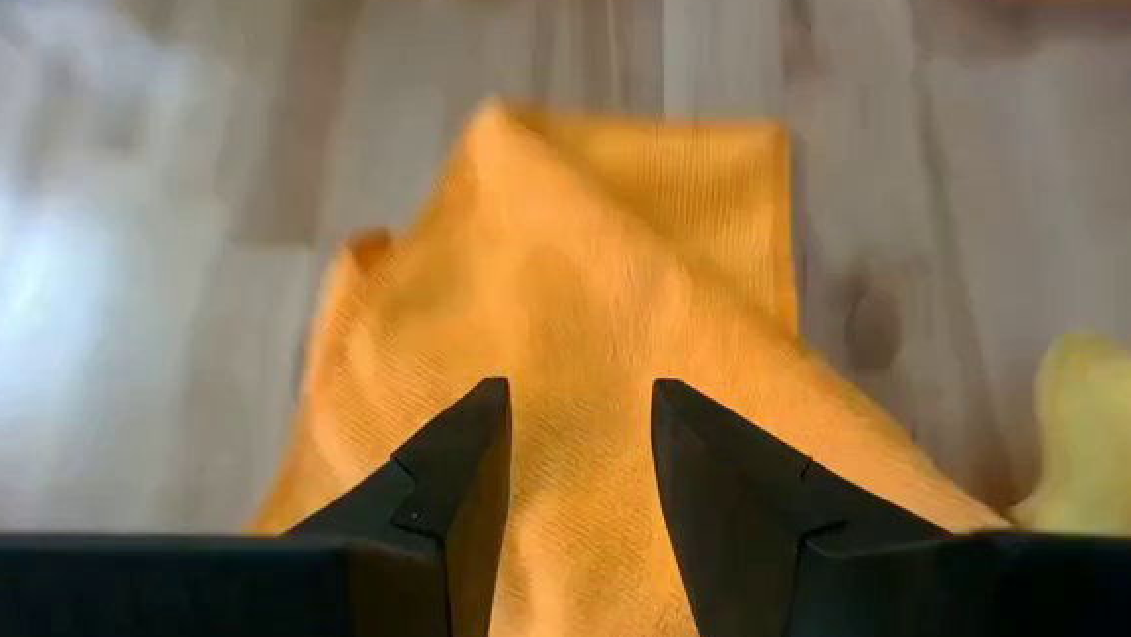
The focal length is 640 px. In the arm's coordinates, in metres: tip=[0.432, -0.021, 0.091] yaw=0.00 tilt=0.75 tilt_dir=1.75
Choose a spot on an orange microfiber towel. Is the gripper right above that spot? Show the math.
Orange microfiber towel: at (586, 277)
Where the gripper would land: (615, 471)
Gap right in the picture ≈ -0.005 m
Gap up in the picture ≈ 0.058 m
Picture right, in the arm's axes = (cos(yaw), sin(yaw)) = (cos(0.00), sin(0.00)) = (1.000, 0.000)
Picture up, in the arm's axes = (-sin(yaw), cos(yaw)) = (0.000, 1.000)
Move = gap right × picture right + gap up × picture up = -0.005 × (1.000, 0.000) + 0.058 × (0.000, 1.000) = (-0.005, 0.058) m
New position = tip + move = (0.432, -0.021) + (-0.005, 0.058) = (0.427, 0.037) m
Distance to move = √((-0.005)² + 0.058²) = 0.058 m
Lined up (within 0.02 m)? 0.058 ≥ 0.02, so no
